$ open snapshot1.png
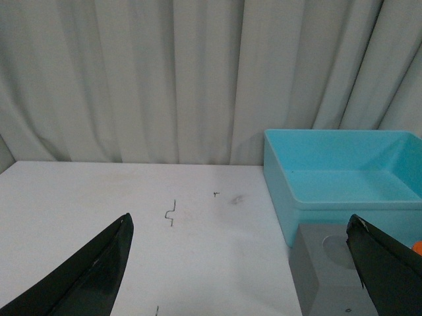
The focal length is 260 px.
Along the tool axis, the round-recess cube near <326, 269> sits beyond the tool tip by 4 in.
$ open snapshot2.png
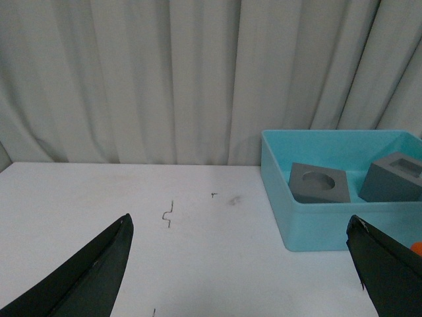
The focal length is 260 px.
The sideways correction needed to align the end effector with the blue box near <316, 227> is 6 in to the right.
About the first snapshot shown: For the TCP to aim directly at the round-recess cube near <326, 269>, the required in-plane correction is 5 in to the right and 7 in down.
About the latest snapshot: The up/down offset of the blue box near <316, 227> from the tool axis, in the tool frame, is 8 in down.
